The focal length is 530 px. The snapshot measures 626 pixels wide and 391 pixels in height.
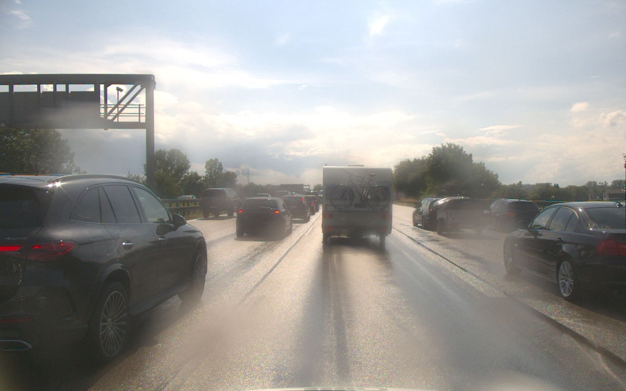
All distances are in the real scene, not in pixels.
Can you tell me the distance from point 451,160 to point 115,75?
181ft

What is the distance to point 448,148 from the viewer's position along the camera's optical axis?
7957 centimetres

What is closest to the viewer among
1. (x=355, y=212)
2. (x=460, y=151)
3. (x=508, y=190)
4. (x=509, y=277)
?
(x=509, y=277)

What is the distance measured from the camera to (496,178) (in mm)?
78031

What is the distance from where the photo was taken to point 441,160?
7796 centimetres

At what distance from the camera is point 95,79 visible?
3006 centimetres

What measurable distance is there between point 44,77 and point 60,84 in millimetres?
916

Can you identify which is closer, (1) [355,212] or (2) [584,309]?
(2) [584,309]

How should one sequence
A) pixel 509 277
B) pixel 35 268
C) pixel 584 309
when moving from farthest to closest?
pixel 509 277 → pixel 584 309 → pixel 35 268

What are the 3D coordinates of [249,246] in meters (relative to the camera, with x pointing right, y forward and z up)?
(-2.04, 15.66, -1.53)

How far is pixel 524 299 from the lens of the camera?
7.81 m

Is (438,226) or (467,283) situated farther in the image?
(438,226)

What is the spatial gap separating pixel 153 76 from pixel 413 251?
69.5 ft

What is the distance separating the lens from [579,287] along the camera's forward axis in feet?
24.9

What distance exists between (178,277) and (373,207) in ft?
31.1

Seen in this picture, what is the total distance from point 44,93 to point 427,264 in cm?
2753

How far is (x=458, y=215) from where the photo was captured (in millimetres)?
20121

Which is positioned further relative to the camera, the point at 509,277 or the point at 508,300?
the point at 509,277

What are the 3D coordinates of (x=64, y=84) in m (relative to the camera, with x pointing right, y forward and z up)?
(-14.98, 31.05, 6.06)

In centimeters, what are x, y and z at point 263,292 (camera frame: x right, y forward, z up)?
(-86, 832, -151)

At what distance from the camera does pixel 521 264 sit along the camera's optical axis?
1010 cm

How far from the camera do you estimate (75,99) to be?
31155mm

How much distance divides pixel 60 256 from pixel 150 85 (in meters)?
27.8
